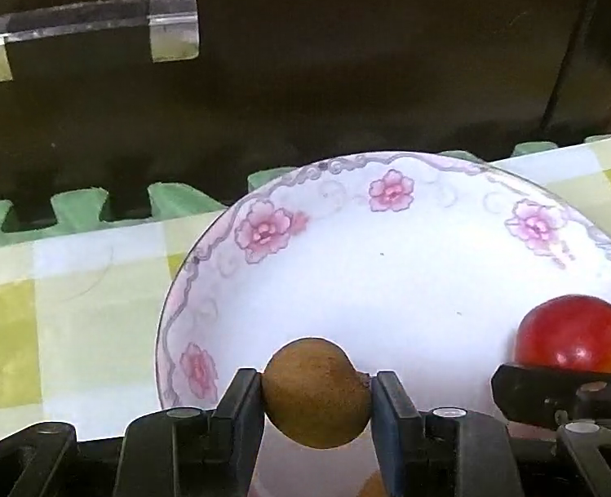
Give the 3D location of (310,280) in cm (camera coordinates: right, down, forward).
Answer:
(0.2, 1.2, 23.3)

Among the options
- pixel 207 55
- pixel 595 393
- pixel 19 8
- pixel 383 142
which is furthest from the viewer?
pixel 383 142

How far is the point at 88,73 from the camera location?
0.747 feet

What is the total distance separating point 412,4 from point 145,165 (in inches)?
5.36

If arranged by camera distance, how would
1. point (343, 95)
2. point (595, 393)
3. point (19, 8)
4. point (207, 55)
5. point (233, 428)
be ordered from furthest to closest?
point (343, 95)
point (207, 55)
point (19, 8)
point (595, 393)
point (233, 428)

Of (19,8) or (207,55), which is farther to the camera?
(207,55)

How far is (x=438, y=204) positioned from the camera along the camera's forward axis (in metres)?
0.249

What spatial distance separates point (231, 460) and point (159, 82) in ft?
0.580

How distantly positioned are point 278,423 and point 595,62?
0.249 metres

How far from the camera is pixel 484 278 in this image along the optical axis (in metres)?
0.242

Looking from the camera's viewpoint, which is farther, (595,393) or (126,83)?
(126,83)

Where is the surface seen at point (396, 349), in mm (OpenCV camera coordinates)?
(34, 37, 222)

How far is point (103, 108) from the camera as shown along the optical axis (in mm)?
242

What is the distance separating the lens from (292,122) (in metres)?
0.270

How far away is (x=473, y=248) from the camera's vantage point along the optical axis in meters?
0.247

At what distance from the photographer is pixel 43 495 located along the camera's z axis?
0.245 ft

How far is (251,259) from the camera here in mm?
225

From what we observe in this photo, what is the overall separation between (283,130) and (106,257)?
0.316 ft

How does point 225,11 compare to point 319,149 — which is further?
point 319,149

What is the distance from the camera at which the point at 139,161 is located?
26.4 cm

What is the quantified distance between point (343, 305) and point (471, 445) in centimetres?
13.9

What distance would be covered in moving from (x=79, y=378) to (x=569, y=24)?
26.7 centimetres

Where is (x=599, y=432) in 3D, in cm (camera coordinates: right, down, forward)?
(4.9, 3.1, 9.0)
